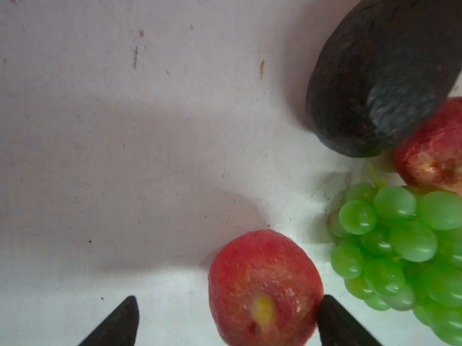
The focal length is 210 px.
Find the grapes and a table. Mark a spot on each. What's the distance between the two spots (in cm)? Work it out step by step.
Grapes: at (415, 251), depth ≈ 10.4 cm
Table: at (50, 166), depth ≈ 10.9 cm
Gap across the image ≈ 18.6 cm
Depth gap = 10.9 - 10.4 = 0.5 cm
Total distance = sqrt(gap across the image^2 + depth gap^2) = sqrt(18.6^2 + 0.5^2) = 18.6 cm
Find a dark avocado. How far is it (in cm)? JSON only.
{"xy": [382, 76], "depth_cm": 8.2}
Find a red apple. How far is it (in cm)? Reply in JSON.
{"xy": [263, 295], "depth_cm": 9.2}
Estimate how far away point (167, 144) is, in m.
0.118
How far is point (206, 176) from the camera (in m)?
0.125
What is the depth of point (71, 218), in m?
0.115
